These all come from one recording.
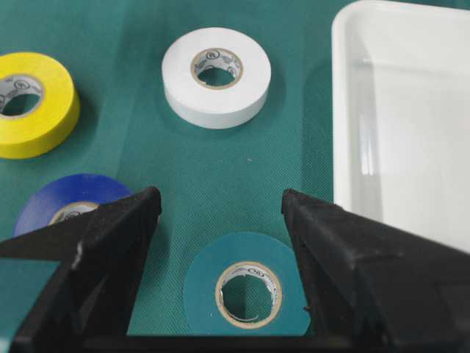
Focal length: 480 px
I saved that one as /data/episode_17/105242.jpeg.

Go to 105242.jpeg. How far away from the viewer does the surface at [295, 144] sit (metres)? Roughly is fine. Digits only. 0.33
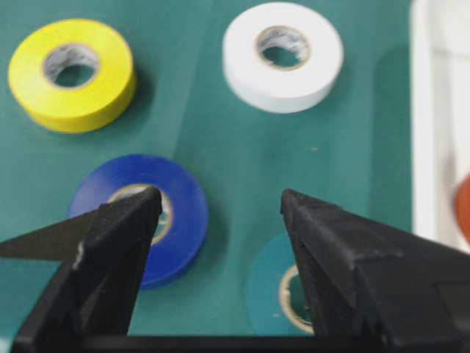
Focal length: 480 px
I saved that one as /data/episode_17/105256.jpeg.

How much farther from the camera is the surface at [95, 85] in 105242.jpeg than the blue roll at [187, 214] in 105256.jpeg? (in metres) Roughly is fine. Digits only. 0.08
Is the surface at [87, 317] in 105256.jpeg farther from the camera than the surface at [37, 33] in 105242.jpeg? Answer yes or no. no
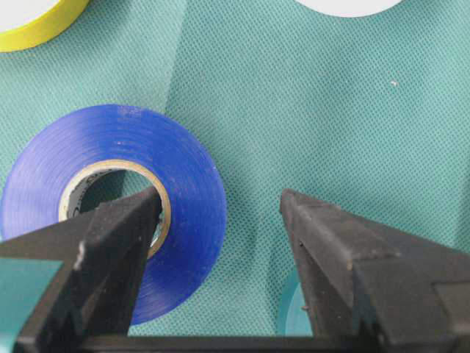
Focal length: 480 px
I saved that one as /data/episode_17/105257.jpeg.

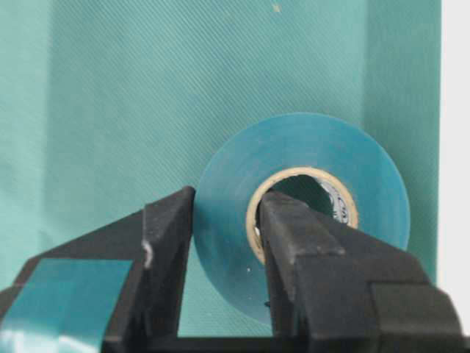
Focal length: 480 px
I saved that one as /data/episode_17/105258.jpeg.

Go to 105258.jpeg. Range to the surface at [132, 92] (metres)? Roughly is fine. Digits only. 0.18
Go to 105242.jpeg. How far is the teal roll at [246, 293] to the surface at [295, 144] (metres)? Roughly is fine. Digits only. 0.11
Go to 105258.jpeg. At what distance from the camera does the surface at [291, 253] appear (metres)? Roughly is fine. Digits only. 0.10
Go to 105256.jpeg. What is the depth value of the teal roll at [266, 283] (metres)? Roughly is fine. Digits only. 0.25
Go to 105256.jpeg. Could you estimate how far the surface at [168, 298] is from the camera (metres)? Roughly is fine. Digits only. 0.26
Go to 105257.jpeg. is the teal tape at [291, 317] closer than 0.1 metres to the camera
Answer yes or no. no
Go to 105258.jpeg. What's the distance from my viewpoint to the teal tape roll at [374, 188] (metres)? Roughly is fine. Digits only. 0.14
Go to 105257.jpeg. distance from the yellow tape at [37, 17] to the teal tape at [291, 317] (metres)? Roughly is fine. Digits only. 0.13
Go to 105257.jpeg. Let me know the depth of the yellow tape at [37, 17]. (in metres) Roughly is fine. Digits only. 0.16
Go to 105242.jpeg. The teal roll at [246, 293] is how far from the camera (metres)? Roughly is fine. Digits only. 0.28
